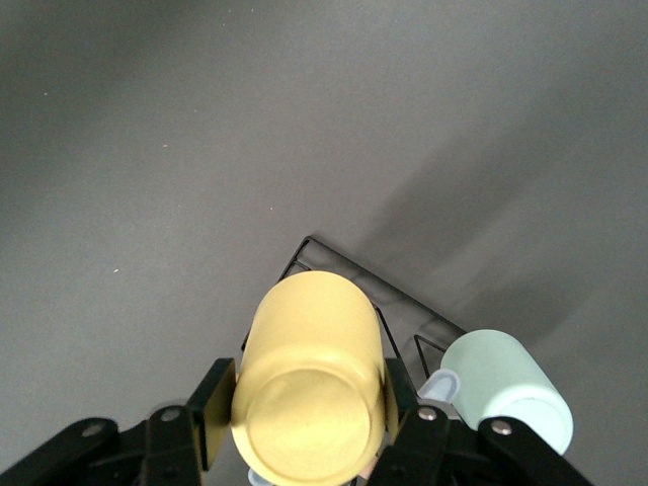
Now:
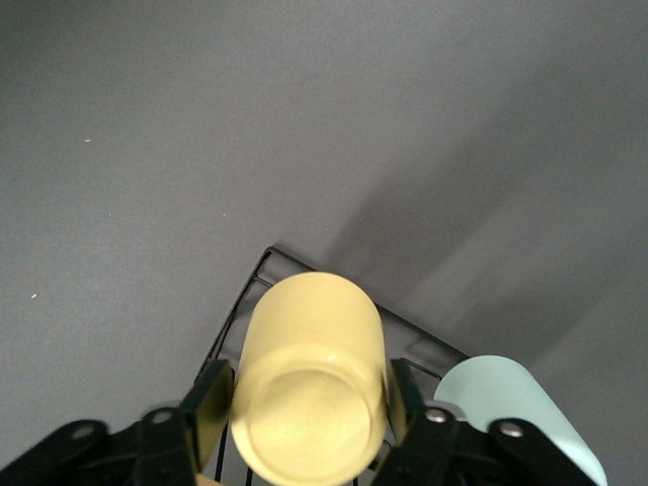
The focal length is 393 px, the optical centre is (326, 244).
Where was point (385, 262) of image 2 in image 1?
[404, 252]
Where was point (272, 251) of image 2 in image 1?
[310, 240]
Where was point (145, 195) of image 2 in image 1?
[208, 191]
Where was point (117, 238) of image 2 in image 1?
[184, 225]
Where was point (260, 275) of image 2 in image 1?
[299, 260]
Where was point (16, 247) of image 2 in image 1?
[104, 230]
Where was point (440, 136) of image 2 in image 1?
[454, 146]
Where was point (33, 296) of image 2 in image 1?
[116, 270]
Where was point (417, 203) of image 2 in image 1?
[433, 202]
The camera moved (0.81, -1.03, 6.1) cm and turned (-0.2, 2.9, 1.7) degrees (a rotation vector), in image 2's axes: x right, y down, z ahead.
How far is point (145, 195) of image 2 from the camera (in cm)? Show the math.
In image 1: (208, 191)
Lens distortion: small
With the camera's turn undone = (208, 191) rotated by (0.2, -2.9, -1.7) degrees = (184, 193)
Disparity in x = 184 - 145 = 39 px
Pixels from centre = 184 - 326 = -142 px
Depth = (focal length · move right - pixels from centre · move ahead) / disparity = (393 · 0.81 - (-142) · 6.1) / 39 = (318.33 - (-866.2)) / 39 = 1184.53 / 39 = 30.4 cm
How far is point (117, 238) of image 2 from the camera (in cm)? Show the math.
In image 1: (184, 225)
Lens distortion: small
With the camera's turn undone = (184, 225) rotated by (0.2, -2.9, -1.7) degrees = (161, 228)
Disparity in x = 161 - 117 = 44 px
Pixels from centre = 161 - 326 = -165 px
Depth = (focal length · move right - pixels from centre · move ahead) / disparity = (393 · 0.81 - (-165) · 6.1) / 44 = (318.33 - (-1006.5)) / 44 = 1324.83 / 44 = 30.1 cm
